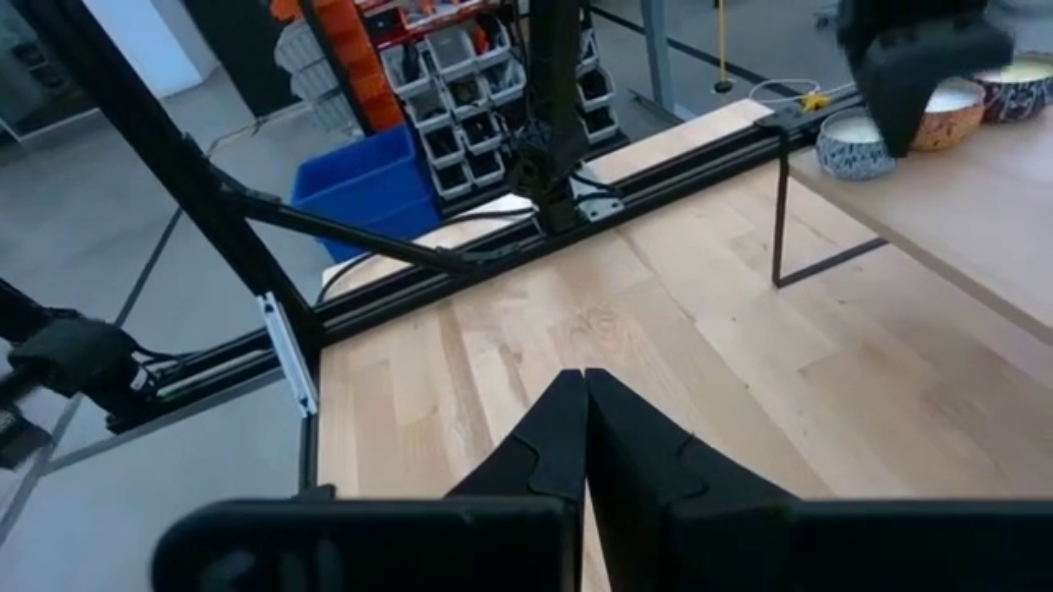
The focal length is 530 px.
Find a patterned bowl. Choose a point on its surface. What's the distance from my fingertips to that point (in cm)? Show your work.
Where the fingertips would meet: at (580, 390), depth ≈ 10.9 cm
Patterned bowl: at (849, 145), depth ≈ 40.2 cm
Ahead = object depth - fingertip depth = 40.2 - 10.9 = 29.3 cm
Right of the fingertips ≈ 23.4 cm
Down from the fingertips ≈ -13.7 cm
Distance = √(ahead² + right² + down²) = √(29.3² + 23.4² + (-13.7)²) = 39.9 cm
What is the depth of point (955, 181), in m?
0.39
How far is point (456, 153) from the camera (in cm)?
226.8
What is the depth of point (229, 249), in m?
0.58
